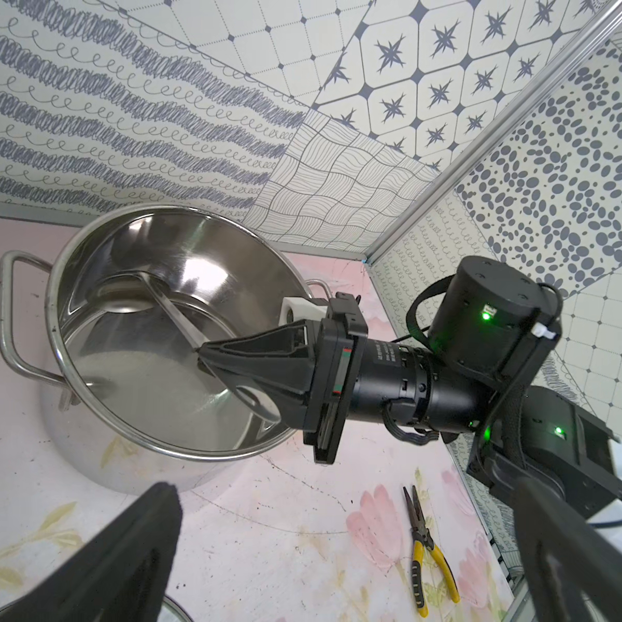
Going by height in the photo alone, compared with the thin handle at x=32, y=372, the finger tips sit lower.
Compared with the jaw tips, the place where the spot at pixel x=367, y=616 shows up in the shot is lower.
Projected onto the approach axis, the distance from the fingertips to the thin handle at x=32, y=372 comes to 124mm.
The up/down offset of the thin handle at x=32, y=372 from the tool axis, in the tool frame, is 54mm down.
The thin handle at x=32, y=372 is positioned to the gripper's left.
